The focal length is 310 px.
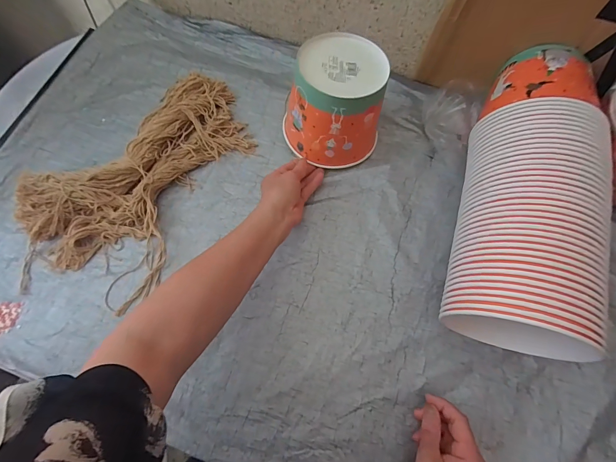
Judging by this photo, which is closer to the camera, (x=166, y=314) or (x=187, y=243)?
(x=166, y=314)

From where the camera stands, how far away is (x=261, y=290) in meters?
0.47

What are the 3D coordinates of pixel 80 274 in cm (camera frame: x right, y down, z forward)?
(-34.2, 6.5, 47.3)

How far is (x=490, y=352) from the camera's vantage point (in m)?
0.45

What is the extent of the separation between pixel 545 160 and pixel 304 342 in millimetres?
389

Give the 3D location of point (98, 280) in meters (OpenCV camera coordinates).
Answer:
(-0.314, 0.074, 0.471)

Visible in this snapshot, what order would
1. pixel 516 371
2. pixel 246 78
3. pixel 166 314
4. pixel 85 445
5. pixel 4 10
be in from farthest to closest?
1. pixel 4 10
2. pixel 246 78
3. pixel 516 371
4. pixel 166 314
5. pixel 85 445

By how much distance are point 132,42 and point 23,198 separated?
0.37 m

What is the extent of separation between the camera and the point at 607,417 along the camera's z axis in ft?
1.36

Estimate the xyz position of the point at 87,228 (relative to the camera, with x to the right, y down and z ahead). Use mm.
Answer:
(-338, -4, 483)

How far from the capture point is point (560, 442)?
1.328 feet

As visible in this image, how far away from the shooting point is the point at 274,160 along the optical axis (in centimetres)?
54.7

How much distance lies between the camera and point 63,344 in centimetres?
43.9

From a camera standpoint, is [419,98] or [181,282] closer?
[181,282]

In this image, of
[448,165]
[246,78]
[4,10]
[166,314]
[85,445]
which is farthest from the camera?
[4,10]

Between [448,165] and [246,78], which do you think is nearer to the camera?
[448,165]

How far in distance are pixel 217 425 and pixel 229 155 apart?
404 mm

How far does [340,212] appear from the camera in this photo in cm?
51.3

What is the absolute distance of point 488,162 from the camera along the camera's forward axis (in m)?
0.44

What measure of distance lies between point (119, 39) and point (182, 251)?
465 millimetres

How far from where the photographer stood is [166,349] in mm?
304

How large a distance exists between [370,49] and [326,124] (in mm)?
124

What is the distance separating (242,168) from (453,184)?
0.36 metres
